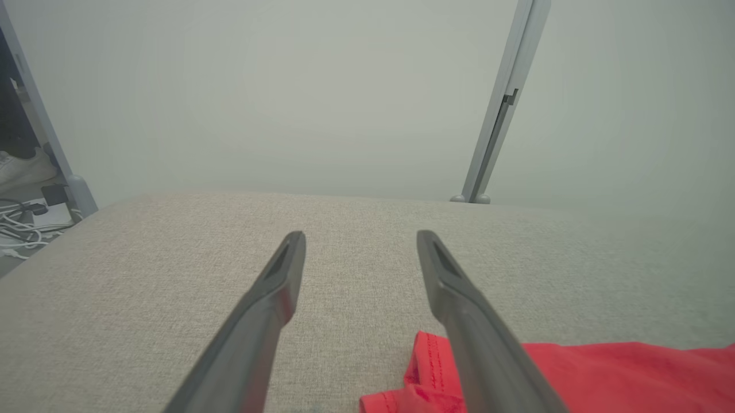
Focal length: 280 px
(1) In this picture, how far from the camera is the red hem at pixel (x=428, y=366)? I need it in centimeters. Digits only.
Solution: 16.6
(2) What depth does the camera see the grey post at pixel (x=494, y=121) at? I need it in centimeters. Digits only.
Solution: 65.5
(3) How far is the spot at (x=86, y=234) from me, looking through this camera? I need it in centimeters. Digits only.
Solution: 30.2
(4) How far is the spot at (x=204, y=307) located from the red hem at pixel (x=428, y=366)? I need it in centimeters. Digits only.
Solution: 17.5
